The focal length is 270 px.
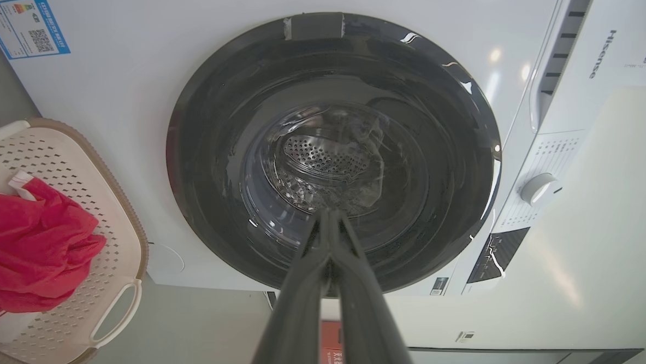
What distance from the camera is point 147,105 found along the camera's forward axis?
14.89 inches

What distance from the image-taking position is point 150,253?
0.589m

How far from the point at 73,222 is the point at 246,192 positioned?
0.259m

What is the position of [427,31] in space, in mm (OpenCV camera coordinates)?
(118, -169, 291)

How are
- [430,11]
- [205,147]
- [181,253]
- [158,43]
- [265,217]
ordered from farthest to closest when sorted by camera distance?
[181,253], [265,217], [205,147], [158,43], [430,11]

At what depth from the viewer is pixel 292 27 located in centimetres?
28.5

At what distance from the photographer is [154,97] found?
1.214 feet

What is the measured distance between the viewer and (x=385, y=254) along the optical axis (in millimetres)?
486

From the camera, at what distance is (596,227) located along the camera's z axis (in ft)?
1.668

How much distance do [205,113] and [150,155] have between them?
148mm

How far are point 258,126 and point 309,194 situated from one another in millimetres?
168

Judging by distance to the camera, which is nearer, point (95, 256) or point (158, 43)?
point (158, 43)

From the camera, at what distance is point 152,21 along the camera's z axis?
0.314m

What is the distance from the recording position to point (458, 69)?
29.8cm

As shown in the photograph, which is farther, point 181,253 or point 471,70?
point 181,253

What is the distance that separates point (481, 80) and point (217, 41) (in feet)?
1.075

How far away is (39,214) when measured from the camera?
375 millimetres

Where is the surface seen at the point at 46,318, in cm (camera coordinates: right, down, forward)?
(-40.4, 20.0, 38.3)

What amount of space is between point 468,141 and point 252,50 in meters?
0.285

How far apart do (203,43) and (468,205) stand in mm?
420

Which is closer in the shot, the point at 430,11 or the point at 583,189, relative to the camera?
the point at 430,11

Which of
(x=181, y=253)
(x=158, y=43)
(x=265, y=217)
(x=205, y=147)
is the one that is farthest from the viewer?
(x=181, y=253)

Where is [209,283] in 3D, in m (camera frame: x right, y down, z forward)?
(-0.263, 0.236, 0.630)
